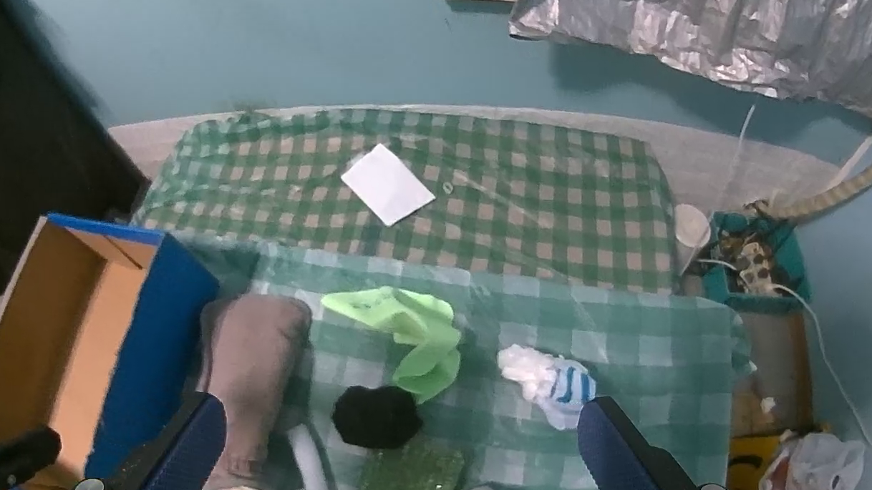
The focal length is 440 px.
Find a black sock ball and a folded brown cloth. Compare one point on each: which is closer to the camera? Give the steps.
Black sock ball: at (379, 415), depth ≈ 32.8 cm
Folded brown cloth: at (257, 365), depth ≈ 36.7 cm
Compare the depths: 32.8 < 36.7
Answer: black sock ball
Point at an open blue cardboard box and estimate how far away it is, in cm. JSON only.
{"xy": [60, 344], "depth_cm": 43.6}
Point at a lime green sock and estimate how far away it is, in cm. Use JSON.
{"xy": [411, 337], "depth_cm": 38.7}
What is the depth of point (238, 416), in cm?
33.9
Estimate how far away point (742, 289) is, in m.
0.95
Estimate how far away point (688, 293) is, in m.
1.03
